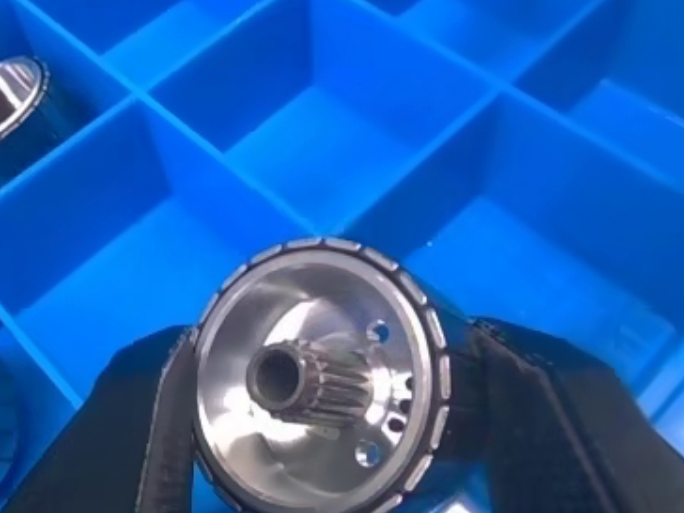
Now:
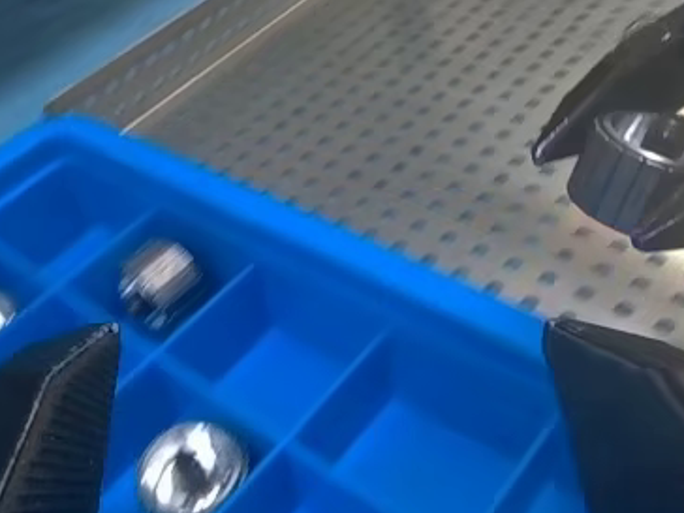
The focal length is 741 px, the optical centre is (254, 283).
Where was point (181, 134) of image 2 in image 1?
out of view
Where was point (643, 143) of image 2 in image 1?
out of view
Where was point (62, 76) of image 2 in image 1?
out of view
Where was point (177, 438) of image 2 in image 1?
out of view
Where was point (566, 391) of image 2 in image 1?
on the gripper
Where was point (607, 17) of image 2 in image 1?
out of view
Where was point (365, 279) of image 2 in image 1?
out of view
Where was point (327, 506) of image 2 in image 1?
out of view
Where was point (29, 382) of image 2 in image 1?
on the gripper
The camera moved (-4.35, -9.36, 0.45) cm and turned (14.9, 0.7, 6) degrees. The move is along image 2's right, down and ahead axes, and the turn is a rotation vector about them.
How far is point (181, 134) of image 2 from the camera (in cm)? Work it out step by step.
Same point in image 1: out of view, so can't triangulate
Depth by eye ≈ 41.2 cm
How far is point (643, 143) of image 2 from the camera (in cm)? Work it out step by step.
Same point in image 1: out of view, so can't triangulate
Depth by eye ≈ 18.7 cm
